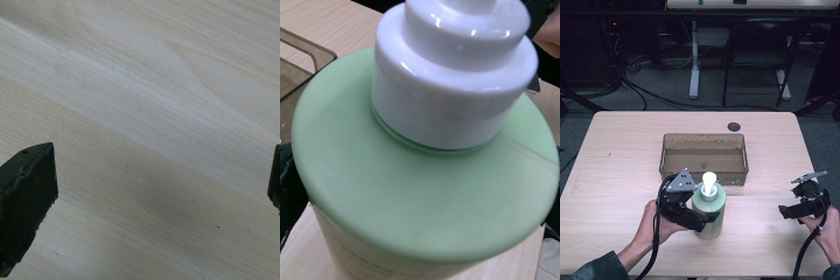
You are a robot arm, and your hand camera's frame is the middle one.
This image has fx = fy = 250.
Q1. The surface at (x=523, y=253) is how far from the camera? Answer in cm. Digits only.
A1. 24.6

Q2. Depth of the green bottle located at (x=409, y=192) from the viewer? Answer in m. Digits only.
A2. 0.062

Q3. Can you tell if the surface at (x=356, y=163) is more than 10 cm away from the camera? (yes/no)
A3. no

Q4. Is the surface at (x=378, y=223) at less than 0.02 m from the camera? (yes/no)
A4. no

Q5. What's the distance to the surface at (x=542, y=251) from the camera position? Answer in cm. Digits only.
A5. 29.2

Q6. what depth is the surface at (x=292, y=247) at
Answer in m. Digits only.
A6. 0.206

